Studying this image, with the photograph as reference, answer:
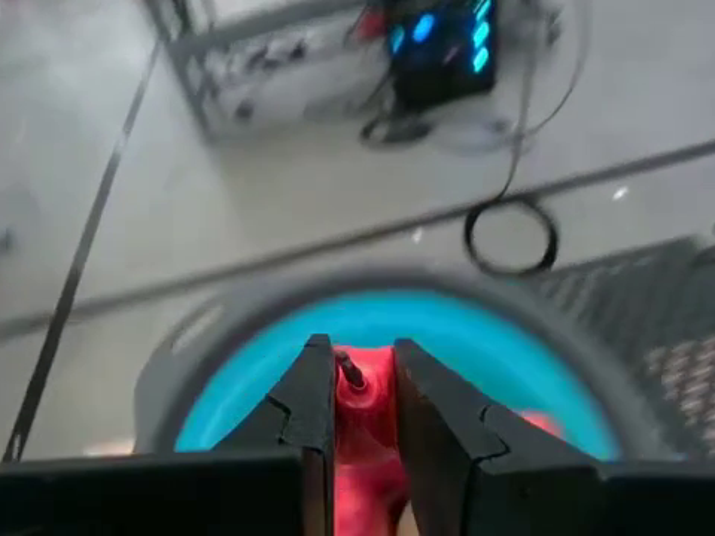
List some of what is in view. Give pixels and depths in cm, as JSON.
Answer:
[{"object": "red fruit", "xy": [364, 425], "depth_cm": 9.4}, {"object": "blue bowl", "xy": [227, 390], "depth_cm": 23.6}]

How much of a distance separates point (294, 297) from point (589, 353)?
0.448 feet

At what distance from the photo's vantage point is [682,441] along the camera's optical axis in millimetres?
245

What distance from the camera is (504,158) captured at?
204.2cm

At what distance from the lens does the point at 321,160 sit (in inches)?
89.06

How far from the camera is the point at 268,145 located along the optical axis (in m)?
2.43

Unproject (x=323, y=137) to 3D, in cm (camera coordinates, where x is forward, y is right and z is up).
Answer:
(239.7, -17.1, 64.8)

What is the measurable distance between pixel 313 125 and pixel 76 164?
4.601ft

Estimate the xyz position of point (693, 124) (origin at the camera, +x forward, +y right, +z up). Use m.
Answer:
(1.993, 1.314, 0.565)

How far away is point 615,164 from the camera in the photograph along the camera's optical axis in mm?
1906

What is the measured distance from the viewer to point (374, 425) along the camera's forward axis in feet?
0.31

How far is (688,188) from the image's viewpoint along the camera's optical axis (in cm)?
175.3

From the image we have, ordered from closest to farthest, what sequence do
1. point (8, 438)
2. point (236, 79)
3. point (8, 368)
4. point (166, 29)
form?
point (8, 438) < point (8, 368) < point (166, 29) < point (236, 79)

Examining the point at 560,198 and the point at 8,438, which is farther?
the point at 560,198

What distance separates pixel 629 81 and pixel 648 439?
2.57 m

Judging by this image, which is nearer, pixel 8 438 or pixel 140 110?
pixel 8 438

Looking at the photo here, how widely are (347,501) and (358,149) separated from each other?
2184 mm

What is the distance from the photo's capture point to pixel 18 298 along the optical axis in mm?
1913
